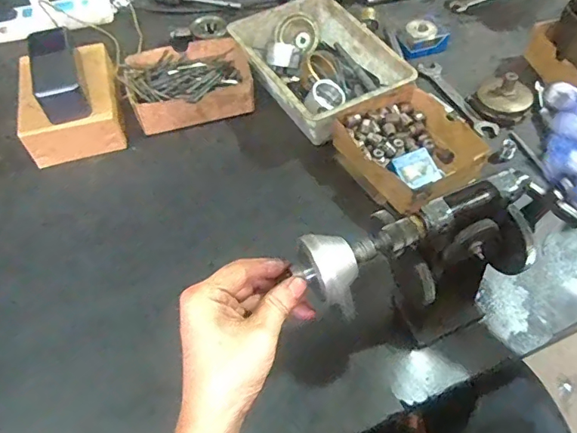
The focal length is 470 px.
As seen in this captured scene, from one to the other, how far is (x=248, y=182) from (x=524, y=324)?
0.364 metres

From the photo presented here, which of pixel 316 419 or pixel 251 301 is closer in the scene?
pixel 251 301

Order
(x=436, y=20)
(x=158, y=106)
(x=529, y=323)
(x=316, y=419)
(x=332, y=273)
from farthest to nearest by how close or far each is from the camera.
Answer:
(x=436, y=20) → (x=158, y=106) → (x=529, y=323) → (x=316, y=419) → (x=332, y=273)

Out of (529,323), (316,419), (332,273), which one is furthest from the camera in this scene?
(529,323)

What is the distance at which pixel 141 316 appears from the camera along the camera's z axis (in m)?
0.521

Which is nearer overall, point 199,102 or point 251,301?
point 251,301

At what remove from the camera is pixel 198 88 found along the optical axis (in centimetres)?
69.5

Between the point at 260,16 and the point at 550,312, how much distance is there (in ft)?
1.866

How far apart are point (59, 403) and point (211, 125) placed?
0.398 meters

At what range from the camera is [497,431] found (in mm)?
535

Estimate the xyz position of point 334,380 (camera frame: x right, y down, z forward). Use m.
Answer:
(0.044, 0.158, 0.451)

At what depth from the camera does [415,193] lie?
53.7 cm

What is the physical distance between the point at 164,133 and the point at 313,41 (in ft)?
0.885

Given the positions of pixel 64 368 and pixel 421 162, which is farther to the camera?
pixel 421 162

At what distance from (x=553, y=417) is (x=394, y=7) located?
0.705 meters

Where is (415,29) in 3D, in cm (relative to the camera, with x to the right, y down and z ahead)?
(20.5, -30.1, 76.2)

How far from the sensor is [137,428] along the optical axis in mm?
452

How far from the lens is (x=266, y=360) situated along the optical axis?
11.89 inches

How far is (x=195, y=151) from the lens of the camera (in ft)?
2.173

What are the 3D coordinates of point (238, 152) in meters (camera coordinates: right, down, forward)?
(-0.069, -0.089, 0.659)

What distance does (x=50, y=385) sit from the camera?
45.5cm

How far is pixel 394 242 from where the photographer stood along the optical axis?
0.353m

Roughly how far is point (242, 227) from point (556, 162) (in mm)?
339
